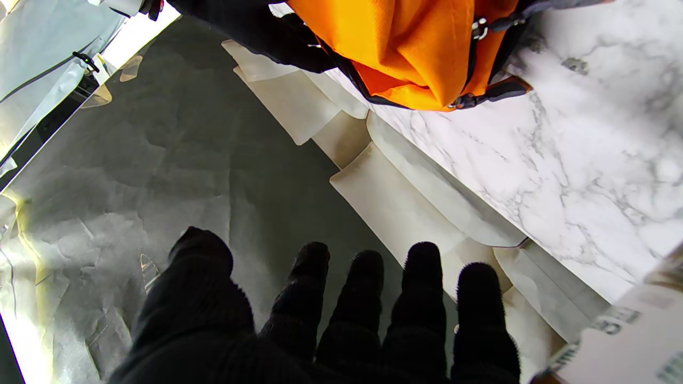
Q: Depth of point (290, 70) minus depth of point (492, 184), in mm? Digits only.
A: 481
Q: Which of point (568, 72) or point (388, 137) is the shorter distance from the camera?
A: point (568, 72)
Q: Which of the two, point (525, 336) or point (650, 133), is further from the camera?
A: point (525, 336)
Q: At what distance from the camera does point (633, 132) appear, in mm? Digits only.
A: 151
